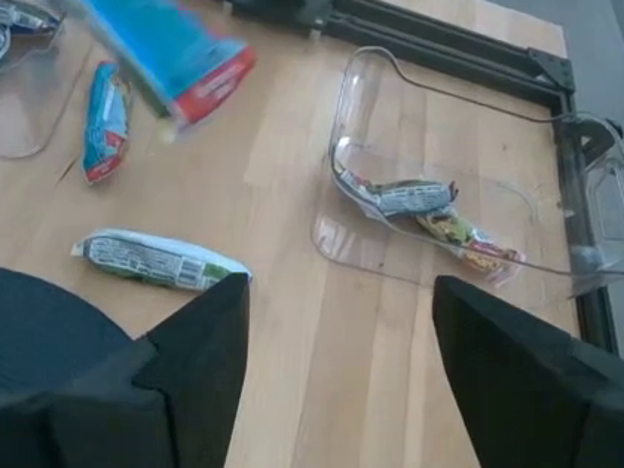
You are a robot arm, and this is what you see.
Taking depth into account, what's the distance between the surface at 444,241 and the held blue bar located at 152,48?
349 millimetres.
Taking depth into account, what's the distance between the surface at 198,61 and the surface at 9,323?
267 millimetres.
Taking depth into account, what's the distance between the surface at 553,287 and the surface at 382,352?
190 millimetres.
